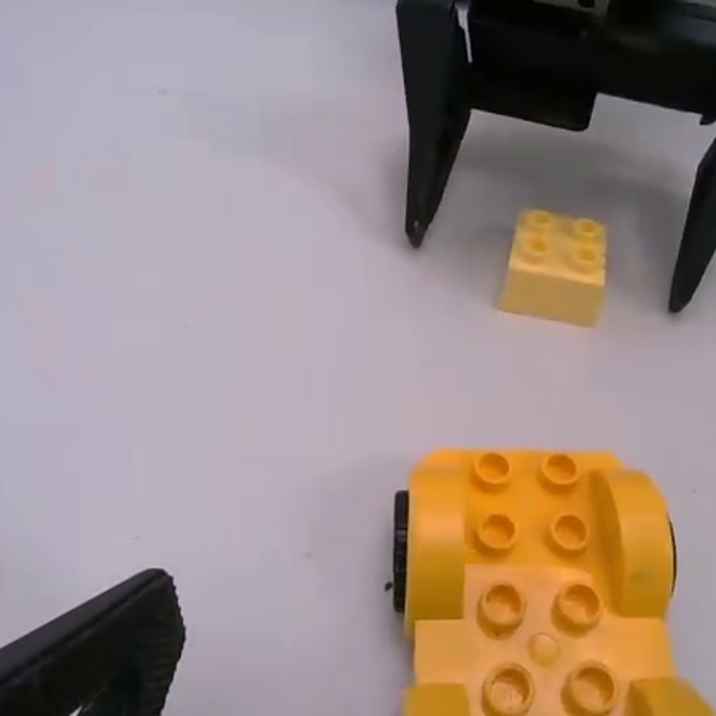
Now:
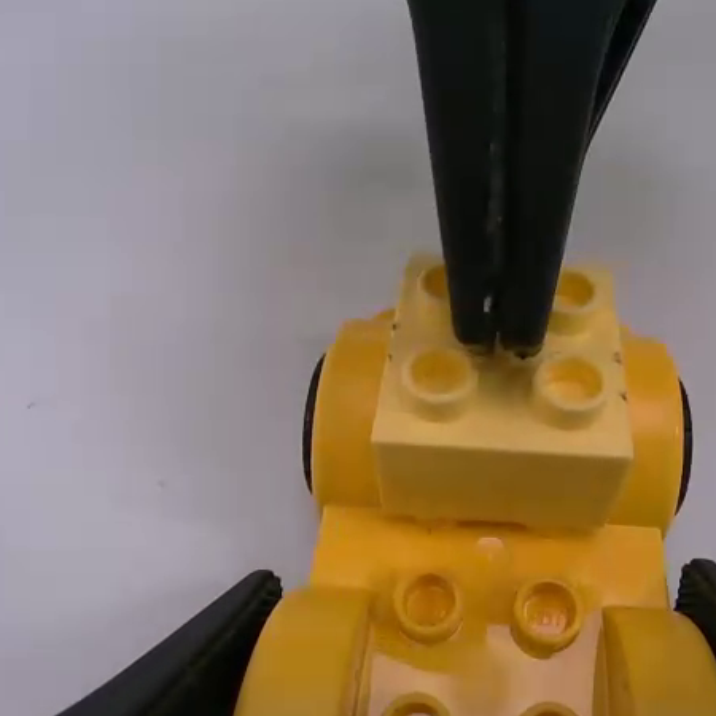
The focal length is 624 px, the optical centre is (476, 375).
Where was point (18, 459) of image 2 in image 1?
[158, 358]
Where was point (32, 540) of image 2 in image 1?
[153, 407]
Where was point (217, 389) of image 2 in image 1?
[292, 352]
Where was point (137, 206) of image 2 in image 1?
[278, 223]
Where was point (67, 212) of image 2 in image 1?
[232, 215]
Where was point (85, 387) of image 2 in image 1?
[210, 327]
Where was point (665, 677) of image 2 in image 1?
on the gripper
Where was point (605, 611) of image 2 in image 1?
moved
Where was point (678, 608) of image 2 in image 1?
on the gripper
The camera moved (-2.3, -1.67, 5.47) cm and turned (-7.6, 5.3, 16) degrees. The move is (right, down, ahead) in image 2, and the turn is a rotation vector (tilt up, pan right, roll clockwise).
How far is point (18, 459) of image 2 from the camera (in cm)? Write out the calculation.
In image 1: (158, 358)
Lens distortion: too large to triangulate
Depth by eye: about 12.3 cm
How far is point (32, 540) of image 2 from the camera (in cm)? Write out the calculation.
In image 1: (153, 407)
Lens distortion: small
With the camera's turn undone = (153, 407) rotated by (7.6, -5.3, -16) degrees = (91, 425)
Parallax in y = 425 - 540 = -115 px
Pixels from centre = 425 - 375 = 50 px
Depth = (focal length * move down - pixels from centre * move ahead) / parallax = (624 * (-1.67) - 50 * 5.47) / (-115) = (-1042.08 - 273.5) / (-115) = -1315.58 / (-115) = 11.4 cm
